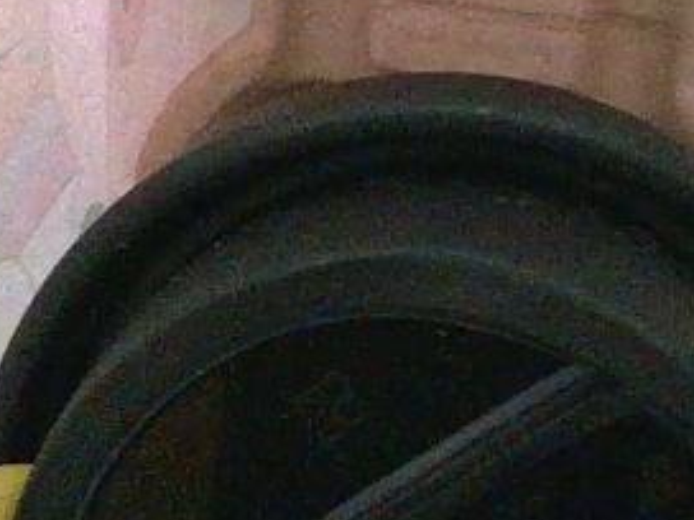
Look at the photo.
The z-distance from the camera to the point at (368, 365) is 0.081 m.
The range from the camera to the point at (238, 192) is 0.092 m.
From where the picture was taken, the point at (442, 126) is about 0.087 m away.
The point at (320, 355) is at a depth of 0.081 m.
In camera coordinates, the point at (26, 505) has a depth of 0.082 m.
